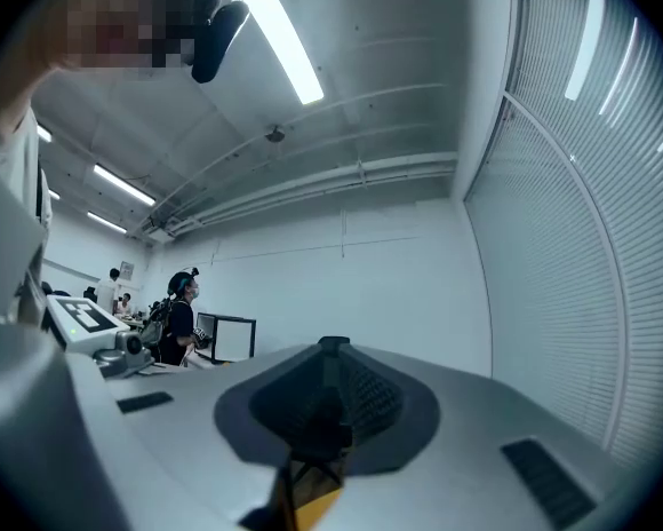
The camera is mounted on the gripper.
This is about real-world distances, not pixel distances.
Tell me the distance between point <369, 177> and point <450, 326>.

From point <369, 177> to point <450, 326> it is 169 cm.

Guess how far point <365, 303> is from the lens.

The range from the camera to point <365, 303> is 175 cm.

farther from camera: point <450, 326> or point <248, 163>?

Measured from the camera, the farther of point <450, 326> and point <248, 163> is point <248, 163>.

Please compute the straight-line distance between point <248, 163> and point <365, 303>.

The distance from point <248, 163> to point <365, 303> is 291 cm.

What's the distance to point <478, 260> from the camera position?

The range from the camera to point <478, 260> is 127 cm.

